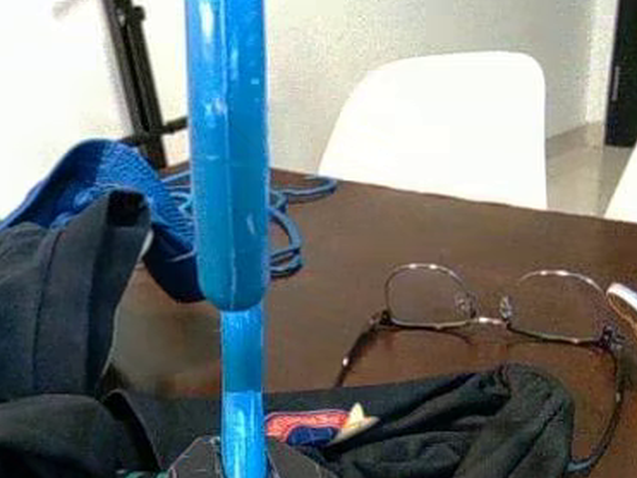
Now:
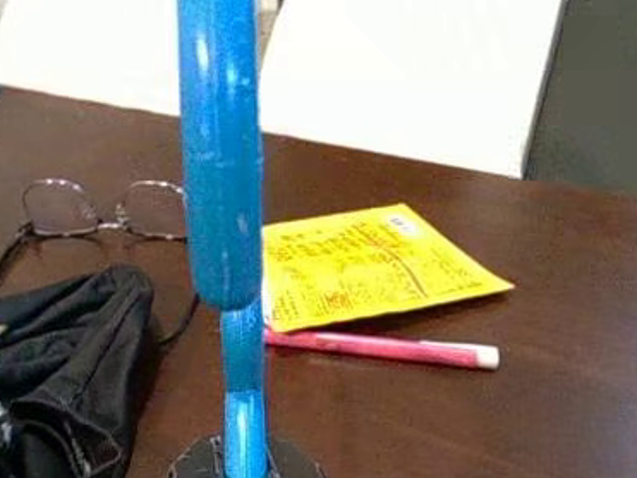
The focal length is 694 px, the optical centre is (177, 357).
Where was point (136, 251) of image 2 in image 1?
[515, 353]
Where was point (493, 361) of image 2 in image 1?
out of view
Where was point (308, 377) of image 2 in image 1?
out of view
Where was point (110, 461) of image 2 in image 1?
out of view
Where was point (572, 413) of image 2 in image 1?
out of view
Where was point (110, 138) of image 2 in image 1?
[467, 230]
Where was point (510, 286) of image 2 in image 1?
out of view
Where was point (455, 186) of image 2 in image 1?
out of view
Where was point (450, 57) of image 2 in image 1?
out of view
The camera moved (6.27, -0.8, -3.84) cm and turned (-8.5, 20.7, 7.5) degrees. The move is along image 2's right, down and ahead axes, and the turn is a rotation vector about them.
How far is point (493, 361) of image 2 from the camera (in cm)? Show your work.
Same point in image 1: out of view, so can't triangulate
Estimated depth ≈ 33.1 cm
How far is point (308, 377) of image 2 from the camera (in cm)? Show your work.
Same point in image 1: out of view, so can't triangulate
Estimated depth ≈ 34.1 cm
